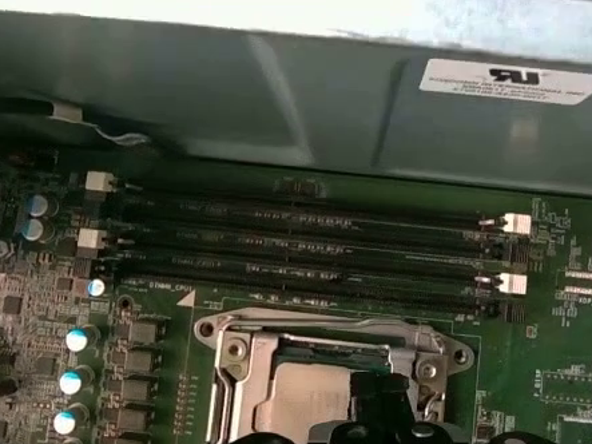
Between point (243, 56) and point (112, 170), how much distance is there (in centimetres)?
12.1

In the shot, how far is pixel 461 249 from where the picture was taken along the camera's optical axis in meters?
0.191

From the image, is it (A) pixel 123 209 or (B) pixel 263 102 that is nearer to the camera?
(B) pixel 263 102

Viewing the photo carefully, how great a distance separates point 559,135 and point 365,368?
0.107 metres

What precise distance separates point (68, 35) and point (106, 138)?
9.0 cm

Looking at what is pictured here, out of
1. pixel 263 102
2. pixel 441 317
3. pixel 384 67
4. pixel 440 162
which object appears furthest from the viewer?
pixel 441 317

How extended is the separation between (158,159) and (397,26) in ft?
0.553

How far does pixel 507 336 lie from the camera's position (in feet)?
0.627

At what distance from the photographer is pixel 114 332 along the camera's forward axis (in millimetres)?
206

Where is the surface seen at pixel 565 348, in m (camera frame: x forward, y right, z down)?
(0.189, 0.099, 0.047)

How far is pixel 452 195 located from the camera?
194 millimetres

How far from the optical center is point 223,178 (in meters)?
0.205

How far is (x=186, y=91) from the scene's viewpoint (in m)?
0.136

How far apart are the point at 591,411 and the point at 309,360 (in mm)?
104

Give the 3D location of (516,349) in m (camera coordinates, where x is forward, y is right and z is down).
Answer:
(0.190, 0.081, 0.047)

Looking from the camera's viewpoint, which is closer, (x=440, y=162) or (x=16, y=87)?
(x=16, y=87)

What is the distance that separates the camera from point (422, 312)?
19.4cm

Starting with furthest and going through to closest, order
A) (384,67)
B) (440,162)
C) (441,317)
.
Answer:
(441,317) → (440,162) → (384,67)

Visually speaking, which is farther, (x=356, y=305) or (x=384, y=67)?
(x=356, y=305)

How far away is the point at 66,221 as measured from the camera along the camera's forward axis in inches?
8.29

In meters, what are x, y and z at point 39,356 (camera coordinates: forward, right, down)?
(0.209, -0.095, 0.050)

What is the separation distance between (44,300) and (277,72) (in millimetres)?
154

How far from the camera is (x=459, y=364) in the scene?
0.191 meters
